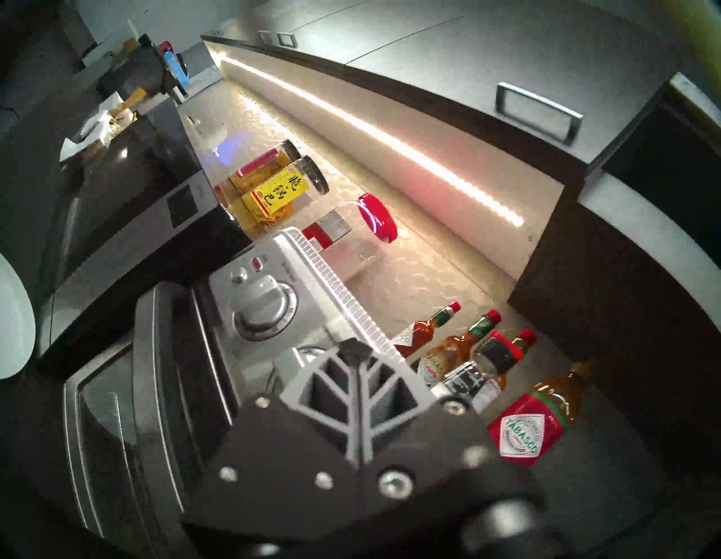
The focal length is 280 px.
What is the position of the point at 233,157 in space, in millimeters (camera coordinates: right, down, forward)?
(-508, -482, 1083)

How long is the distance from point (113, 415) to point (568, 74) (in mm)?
691

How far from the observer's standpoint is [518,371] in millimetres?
446

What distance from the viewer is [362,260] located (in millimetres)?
631

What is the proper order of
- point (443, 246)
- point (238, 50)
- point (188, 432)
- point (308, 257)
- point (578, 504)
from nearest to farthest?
point (188, 432) → point (308, 257) → point (578, 504) → point (443, 246) → point (238, 50)

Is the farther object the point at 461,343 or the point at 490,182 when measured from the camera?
the point at 490,182

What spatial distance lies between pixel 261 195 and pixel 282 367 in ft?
1.585

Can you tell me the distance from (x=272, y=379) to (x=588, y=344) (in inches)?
18.17

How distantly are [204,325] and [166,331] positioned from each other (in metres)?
0.049

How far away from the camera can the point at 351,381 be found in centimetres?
9.0

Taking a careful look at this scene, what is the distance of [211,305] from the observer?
21.9cm

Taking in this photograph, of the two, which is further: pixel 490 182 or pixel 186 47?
pixel 186 47

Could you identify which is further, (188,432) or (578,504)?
(578,504)

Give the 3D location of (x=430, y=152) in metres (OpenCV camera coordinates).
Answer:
(0.139, -0.228, 0.502)

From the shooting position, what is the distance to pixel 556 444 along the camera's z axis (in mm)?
379

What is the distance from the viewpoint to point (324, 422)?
0.072 metres

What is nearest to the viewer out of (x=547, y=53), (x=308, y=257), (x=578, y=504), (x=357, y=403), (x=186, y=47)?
(x=357, y=403)

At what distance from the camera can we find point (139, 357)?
0.146 meters

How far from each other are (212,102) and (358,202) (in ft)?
5.327

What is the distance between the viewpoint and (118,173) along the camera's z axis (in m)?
0.374

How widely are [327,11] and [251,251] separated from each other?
1052mm

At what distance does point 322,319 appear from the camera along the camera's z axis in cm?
18.8

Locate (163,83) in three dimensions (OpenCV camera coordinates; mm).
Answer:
(-926, -909, 1095)
